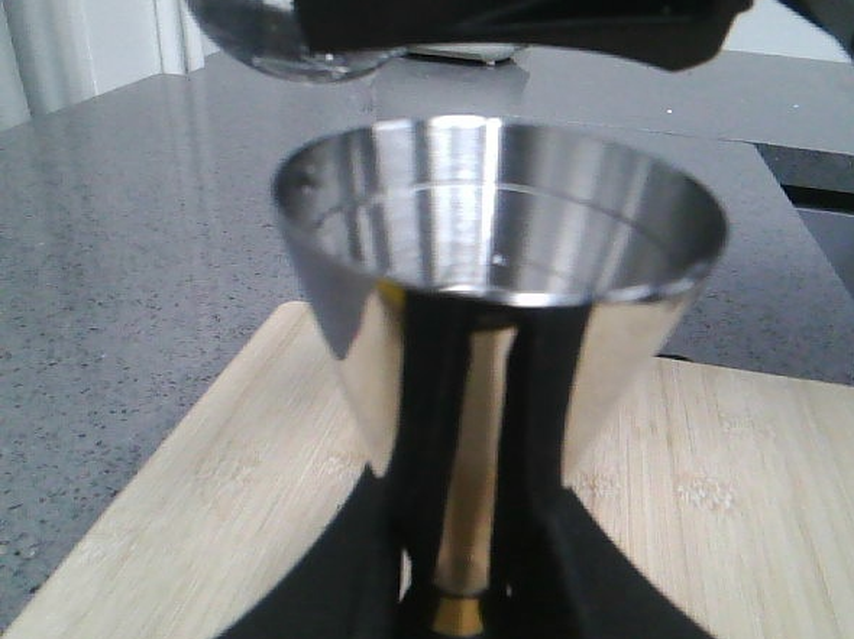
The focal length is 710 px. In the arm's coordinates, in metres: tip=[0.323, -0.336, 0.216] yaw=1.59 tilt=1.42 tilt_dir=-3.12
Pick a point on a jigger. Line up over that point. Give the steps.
Jigger: pixel (494, 266)
Where the gripper would land: (461, 509)
Offset right in the image: about 0.003 m
Offset up in the image: about -0.001 m
Image right, in the arm's axes = (cos(yaw), sin(yaw)) = (cos(1.59), sin(1.59)) = (-0.019, 1.000)
Image up, in the arm's axes = (-sin(yaw), cos(yaw)) = (-1.000, -0.019)
Move = offset right * image right + offset up * image up = 0.003 * (-0.019, 1.000) + (-0.001) * (-1.000, -0.019) = (0.001, 0.003) m
New position = tip + move = (0.323, -0.336) + (0.001, 0.003) = (0.324, -0.333) m
Distance to move = sqrt(0.001^2 + 0.003^2) = 0.003 m
Already lined up (within 0.02 m)? 0.003 < 0.02, so yes
